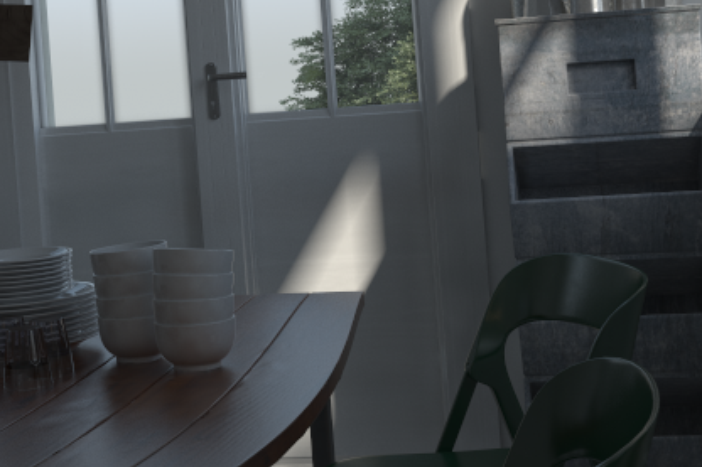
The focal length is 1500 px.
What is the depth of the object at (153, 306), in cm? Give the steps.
Endpoints: (97, 308), (235, 308)
True size ≈ 24.6 cm
Size in the image = 235 − 97 = 138 px
Distance = focal length × true size ÷ size in the image = 1500 × 24.6 ÷ 138 = 267.4 cm
